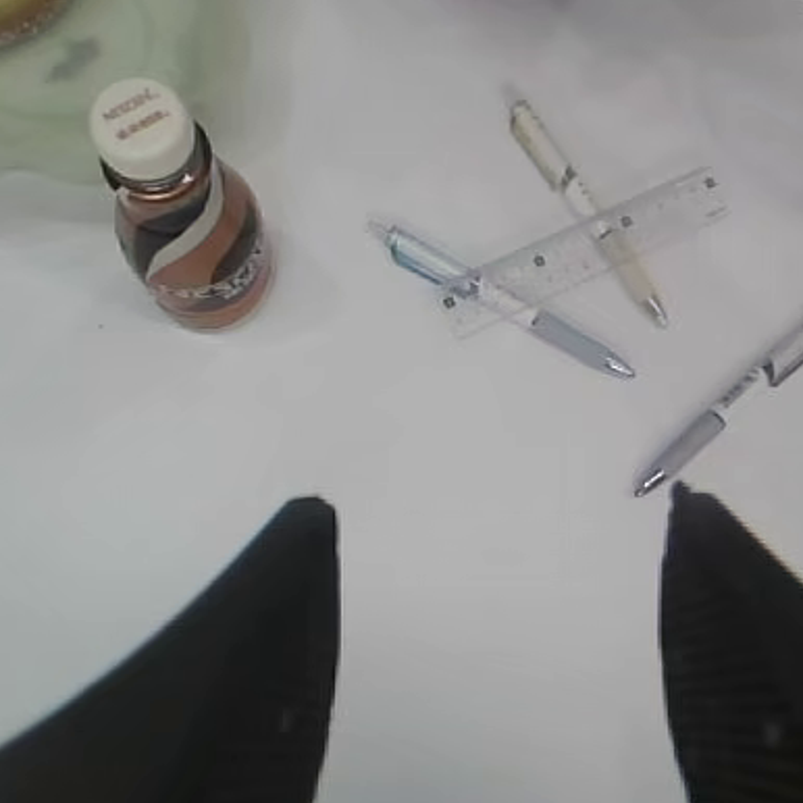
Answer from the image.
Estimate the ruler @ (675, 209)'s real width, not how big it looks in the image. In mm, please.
29mm
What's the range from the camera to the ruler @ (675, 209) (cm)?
52.8cm
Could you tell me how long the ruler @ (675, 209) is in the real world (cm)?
15.8cm
